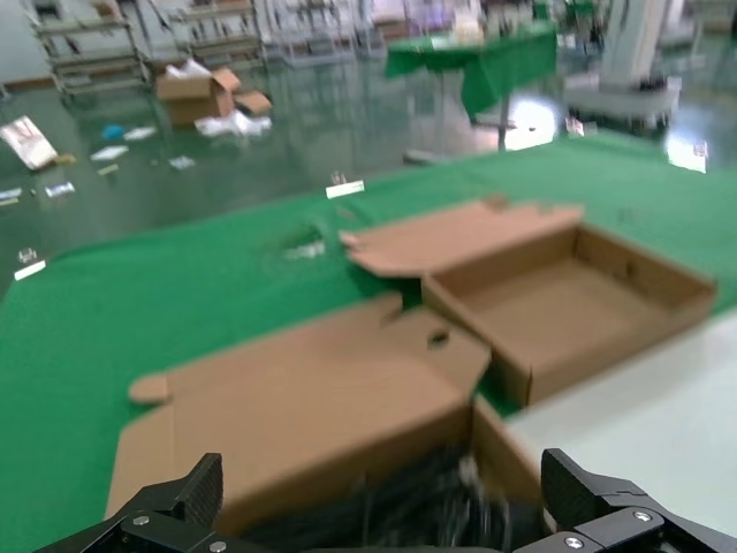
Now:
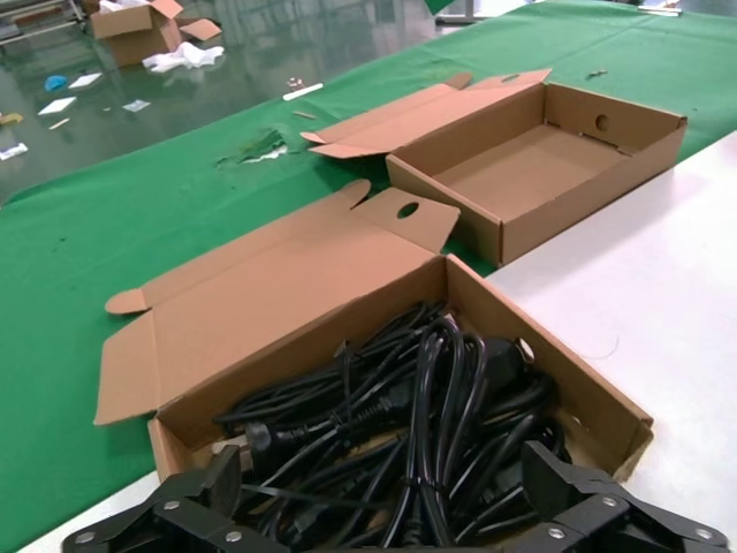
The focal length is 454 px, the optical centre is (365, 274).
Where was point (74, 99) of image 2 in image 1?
[125, 148]
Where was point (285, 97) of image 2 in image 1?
[327, 191]
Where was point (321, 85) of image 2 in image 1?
[363, 185]
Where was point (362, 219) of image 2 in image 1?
[392, 338]
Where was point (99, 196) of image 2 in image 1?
[140, 267]
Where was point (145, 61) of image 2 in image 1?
[197, 122]
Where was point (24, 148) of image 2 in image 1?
[71, 187]
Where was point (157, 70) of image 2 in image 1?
[207, 134]
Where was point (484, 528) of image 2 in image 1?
out of view
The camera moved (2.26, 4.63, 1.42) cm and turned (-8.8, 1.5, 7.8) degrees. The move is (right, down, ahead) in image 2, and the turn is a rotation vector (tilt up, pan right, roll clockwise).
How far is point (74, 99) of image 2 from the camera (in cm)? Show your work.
In image 1: (125, 148)
Lens distortion: small
Without the rotation = (125, 148) rotated by (8.8, -1.5, -7.8) degrees = (76, 104)
Shift in y = 104 - 99 = 5 px, too small to triangulate
Depth by eye ≈ 347.7 cm
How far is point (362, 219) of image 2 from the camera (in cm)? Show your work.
In image 1: (392, 338)
Lens distortion: small
Without the rotation = (392, 338) rotated by (8.8, -1.5, -7.8) degrees = (384, 265)
Shift in y = 265 - 219 = 46 px
Pixels from centre = 265 - 274 = -9 px
Depth = (focal length × move down - pixels from centre × move ahead) / shift = (454 × 4.63 - (-9) × 1.42) / 46 = (2102.02 - (-12.78)) / 46 = 2114.8 / 46 = 46.0 cm
